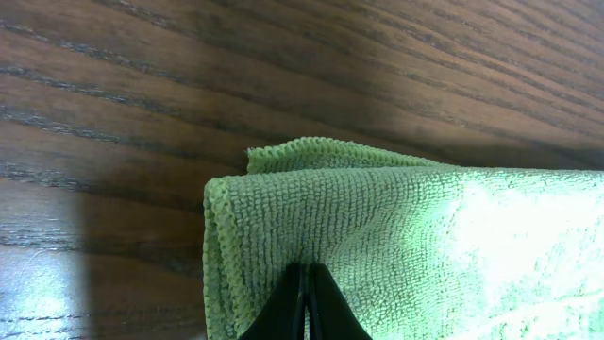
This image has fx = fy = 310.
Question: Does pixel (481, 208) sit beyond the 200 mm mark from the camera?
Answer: No.

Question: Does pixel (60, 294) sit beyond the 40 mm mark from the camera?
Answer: Yes.

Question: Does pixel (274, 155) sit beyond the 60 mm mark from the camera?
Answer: Yes.

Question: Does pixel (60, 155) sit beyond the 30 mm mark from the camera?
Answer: Yes.

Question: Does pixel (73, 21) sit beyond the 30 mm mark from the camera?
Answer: Yes.

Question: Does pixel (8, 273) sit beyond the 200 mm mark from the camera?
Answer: No.

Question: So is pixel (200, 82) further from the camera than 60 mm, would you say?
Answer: Yes.

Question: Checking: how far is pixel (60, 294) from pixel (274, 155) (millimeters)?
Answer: 65 mm.

